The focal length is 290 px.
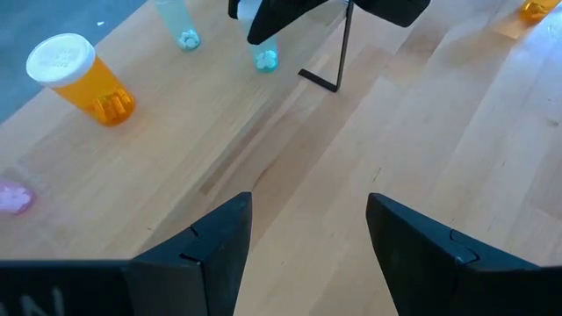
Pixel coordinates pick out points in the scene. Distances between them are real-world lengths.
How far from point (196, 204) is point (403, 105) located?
32.0 cm

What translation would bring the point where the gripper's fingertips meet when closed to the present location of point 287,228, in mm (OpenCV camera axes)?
(-5, 66, 244)

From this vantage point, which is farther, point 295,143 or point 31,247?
point 295,143

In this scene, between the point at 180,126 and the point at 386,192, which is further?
the point at 386,192

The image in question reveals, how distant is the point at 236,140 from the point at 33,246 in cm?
17.8

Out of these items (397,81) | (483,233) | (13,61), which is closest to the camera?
(483,233)

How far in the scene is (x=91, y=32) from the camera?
5.639 feet

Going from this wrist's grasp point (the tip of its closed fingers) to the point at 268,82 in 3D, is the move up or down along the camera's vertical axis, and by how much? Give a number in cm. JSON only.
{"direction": "up", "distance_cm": 9.1}

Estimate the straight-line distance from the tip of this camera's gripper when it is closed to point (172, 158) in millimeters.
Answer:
167

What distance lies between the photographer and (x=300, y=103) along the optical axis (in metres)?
0.423

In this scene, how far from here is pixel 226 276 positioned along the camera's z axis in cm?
7.9

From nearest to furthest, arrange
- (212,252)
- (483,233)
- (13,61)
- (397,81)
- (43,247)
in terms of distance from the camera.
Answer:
1. (212,252)
2. (43,247)
3. (483,233)
4. (397,81)
5. (13,61)

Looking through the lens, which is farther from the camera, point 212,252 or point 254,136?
point 254,136

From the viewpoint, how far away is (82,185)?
23.6 centimetres

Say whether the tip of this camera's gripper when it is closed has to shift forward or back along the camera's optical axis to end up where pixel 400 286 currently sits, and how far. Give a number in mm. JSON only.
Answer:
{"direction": "back", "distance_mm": 28}

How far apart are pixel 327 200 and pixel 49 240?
0.279m

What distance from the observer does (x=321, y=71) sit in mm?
443

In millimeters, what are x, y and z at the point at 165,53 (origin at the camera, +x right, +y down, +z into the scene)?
(-119, -108, 285)

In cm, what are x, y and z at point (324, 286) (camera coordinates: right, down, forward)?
(4.7, 14.4, 32.4)

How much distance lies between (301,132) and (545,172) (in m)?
0.314

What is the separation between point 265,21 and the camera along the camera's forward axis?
0.204 meters

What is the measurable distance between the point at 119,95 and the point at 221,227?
23.0 centimetres

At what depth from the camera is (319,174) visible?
1.238ft

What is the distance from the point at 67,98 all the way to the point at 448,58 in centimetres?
48.8

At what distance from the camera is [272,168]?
38.5 centimetres

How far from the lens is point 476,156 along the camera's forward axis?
36.9 centimetres

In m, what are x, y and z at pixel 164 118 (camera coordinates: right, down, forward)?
(-0.107, -0.037, 0.255)
